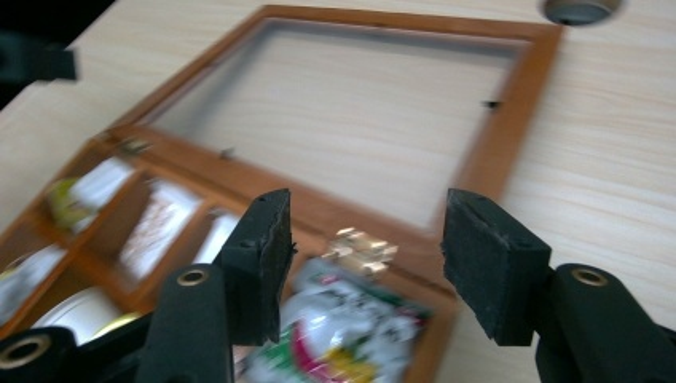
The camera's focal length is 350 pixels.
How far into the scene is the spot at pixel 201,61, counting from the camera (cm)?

28.3

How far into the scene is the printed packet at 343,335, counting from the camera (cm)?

13.4

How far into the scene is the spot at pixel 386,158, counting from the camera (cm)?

22.3

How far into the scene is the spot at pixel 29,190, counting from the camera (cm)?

32.0

